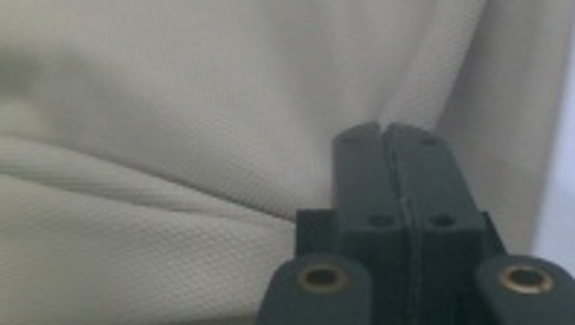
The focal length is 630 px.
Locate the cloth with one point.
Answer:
[152,82]

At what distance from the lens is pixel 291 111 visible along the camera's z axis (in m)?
0.14

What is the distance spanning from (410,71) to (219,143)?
0.05 metres

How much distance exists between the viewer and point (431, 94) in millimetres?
138

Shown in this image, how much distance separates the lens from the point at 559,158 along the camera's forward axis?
13.2cm

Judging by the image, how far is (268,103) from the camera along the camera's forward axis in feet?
0.48

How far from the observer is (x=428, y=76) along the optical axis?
0.454ft

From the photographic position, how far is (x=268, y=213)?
0.454 ft

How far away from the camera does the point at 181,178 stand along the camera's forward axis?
14.4 cm

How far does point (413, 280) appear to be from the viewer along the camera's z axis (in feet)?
0.26

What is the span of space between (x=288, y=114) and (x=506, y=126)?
4.9 centimetres

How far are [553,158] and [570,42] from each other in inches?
1.38

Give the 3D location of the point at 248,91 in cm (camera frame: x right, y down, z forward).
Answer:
(-0.9, -1.7, 15.1)

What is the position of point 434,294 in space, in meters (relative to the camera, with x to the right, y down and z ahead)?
(0.019, 0.017, 0.080)
